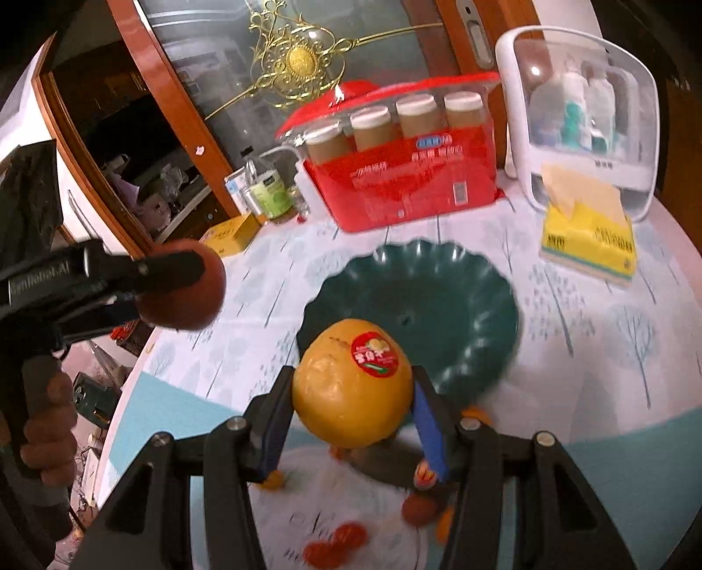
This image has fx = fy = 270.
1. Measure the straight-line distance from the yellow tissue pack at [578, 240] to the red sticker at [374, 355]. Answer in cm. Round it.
Best guess: 29 cm.
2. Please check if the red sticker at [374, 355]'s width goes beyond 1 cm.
Yep
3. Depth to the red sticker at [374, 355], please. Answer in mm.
Depth: 102 mm.
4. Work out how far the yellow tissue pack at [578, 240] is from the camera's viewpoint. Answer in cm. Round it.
The depth is 22 cm.
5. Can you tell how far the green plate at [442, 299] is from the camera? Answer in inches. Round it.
Depth: 11 in.
